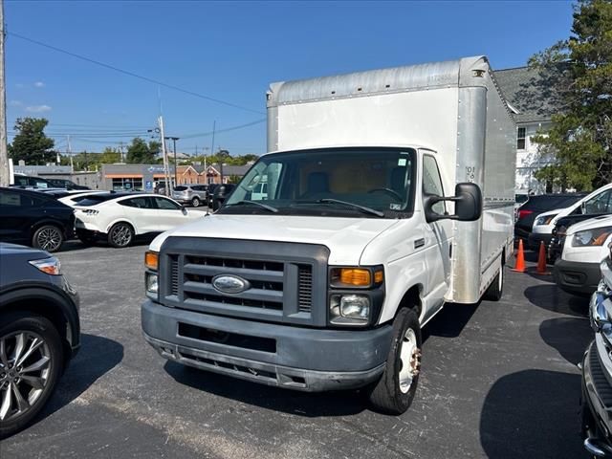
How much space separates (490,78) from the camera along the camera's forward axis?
518cm

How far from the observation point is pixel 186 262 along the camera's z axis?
3.54 m

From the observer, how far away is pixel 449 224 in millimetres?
4902

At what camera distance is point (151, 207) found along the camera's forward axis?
14391 mm

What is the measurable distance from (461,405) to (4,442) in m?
3.31

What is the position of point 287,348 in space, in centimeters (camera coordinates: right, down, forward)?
(-12, 75, 310)

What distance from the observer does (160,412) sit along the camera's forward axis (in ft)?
12.3

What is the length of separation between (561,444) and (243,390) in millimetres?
2410

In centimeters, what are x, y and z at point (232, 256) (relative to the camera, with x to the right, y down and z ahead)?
(-50, 18, 332)

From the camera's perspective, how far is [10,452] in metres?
3.14

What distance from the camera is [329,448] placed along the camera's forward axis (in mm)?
3240

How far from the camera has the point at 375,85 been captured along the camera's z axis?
5305 millimetres

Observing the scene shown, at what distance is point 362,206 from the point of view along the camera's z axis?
4070 mm

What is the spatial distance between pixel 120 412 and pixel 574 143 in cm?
2290

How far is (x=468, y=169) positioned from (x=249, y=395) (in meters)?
3.01

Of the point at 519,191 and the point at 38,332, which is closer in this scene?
the point at 38,332

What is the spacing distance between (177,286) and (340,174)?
1808 millimetres

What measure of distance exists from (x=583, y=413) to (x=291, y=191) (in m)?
2.85

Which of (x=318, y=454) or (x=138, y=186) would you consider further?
(x=138, y=186)

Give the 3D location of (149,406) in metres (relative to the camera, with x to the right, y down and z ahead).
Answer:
(-1.22, 1.39, 3.83)

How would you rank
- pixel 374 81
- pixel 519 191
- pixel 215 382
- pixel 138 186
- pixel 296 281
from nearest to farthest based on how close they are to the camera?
1. pixel 296 281
2. pixel 215 382
3. pixel 374 81
4. pixel 519 191
5. pixel 138 186

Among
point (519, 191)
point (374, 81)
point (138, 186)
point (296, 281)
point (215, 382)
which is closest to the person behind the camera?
point (296, 281)

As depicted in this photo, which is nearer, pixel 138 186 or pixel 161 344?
pixel 161 344
